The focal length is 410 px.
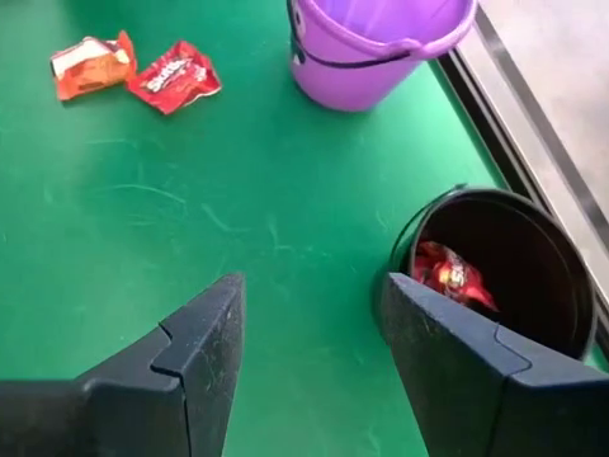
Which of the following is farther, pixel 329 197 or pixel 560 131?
pixel 560 131

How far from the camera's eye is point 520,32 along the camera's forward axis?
181.8 cm

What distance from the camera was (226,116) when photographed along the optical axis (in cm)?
41.8

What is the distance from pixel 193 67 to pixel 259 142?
0.101m

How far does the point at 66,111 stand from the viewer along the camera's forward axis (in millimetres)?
381

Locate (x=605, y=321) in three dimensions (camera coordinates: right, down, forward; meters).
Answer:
(0.303, 0.094, 0.426)

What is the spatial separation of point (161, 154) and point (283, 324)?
0.647 ft

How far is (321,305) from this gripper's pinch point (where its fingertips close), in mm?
276

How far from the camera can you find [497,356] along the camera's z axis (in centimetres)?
6.6

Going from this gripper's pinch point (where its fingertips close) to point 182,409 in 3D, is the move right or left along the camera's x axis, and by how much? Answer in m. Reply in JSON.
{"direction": "left", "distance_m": 0.023}

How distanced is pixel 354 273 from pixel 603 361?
27.1 centimetres

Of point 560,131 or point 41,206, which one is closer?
point 41,206

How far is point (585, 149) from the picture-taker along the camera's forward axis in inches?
66.19

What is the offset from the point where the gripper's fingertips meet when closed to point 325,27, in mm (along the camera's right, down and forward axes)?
(10, -171, 203)

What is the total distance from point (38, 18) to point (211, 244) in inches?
11.67

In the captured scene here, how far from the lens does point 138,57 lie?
1.364ft

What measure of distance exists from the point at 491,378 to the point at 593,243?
1.793 m

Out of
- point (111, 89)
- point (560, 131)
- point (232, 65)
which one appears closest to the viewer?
point (111, 89)

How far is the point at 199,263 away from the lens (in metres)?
0.367

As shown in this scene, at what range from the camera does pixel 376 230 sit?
0.417 m

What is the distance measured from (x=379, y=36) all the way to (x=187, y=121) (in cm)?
23.5

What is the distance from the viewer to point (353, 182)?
16.84 inches

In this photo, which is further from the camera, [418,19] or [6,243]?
[418,19]

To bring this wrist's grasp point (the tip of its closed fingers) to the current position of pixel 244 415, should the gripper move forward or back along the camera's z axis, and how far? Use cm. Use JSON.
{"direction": "forward", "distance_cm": 22.7}

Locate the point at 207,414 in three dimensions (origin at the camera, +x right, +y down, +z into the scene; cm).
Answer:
(-1.7, 3.2, 7.1)

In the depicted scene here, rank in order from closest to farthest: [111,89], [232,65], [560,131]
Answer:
[111,89] → [232,65] → [560,131]

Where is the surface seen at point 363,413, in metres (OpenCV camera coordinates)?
(0.051, 0.159, 0.359)
